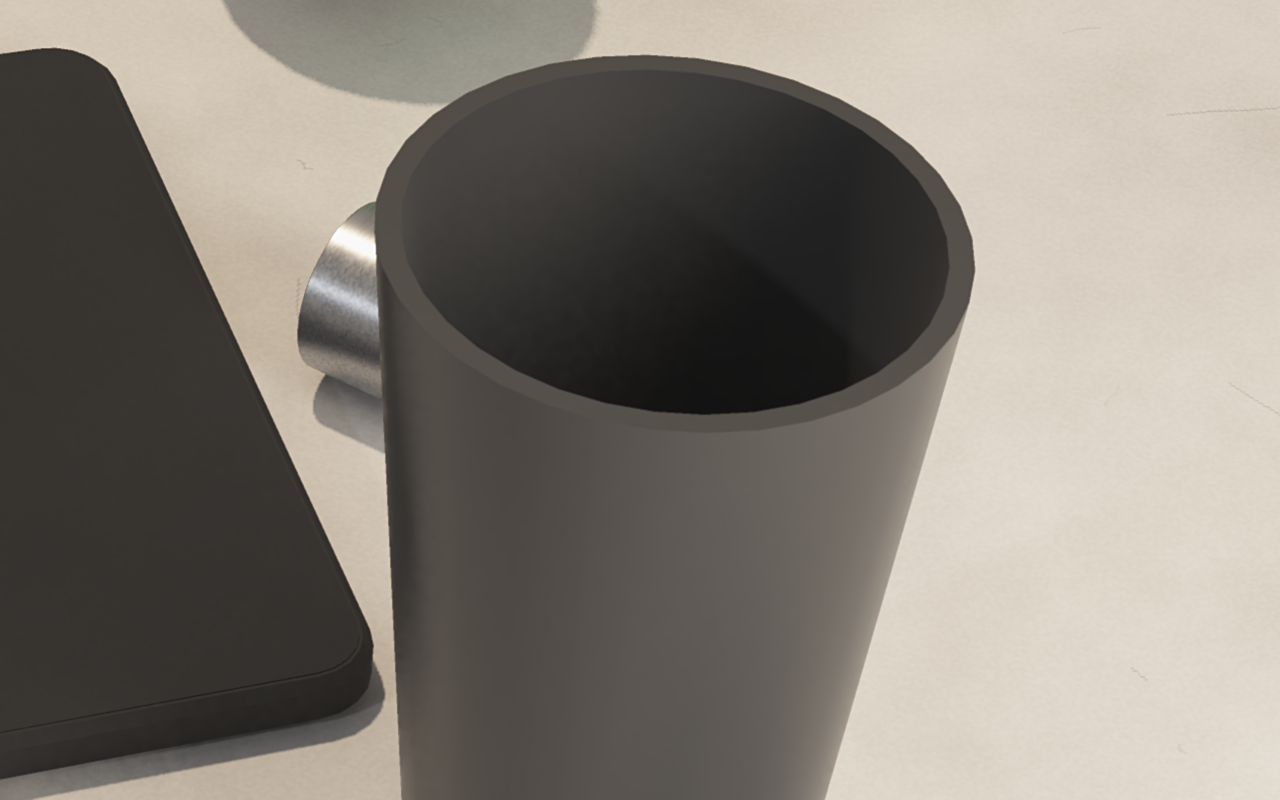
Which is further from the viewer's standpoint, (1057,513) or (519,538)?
(1057,513)

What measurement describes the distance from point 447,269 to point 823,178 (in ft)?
0.151

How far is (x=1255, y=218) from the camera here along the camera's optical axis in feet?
2.512

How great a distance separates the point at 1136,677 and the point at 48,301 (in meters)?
0.165

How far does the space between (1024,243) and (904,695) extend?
0.104m

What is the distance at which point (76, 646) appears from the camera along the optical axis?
2.159ft

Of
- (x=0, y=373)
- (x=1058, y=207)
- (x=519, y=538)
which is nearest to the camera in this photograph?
(x=519, y=538)

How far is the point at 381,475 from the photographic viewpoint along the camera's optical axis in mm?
702

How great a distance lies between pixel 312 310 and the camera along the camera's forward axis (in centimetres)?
70.1

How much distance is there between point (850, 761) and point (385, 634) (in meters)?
0.066

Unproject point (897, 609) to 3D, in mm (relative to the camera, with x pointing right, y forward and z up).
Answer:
(36, 690, -29)

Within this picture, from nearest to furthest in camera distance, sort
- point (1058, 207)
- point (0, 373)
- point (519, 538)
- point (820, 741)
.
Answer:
point (519, 538) < point (820, 741) < point (0, 373) < point (1058, 207)

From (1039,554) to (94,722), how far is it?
0.140 m

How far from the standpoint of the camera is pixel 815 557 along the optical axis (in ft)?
1.842

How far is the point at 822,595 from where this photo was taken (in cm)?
56.8

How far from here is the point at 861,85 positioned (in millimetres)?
783

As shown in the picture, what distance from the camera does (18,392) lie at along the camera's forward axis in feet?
2.285

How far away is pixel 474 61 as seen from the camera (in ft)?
2.555

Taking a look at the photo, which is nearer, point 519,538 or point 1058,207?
point 519,538

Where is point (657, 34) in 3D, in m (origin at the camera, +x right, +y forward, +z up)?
(0.003, 0.789, 0.058)

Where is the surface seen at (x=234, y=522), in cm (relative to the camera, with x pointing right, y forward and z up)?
(-5.6, 68.0, -1.7)

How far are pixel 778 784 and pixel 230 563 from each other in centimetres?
11.1
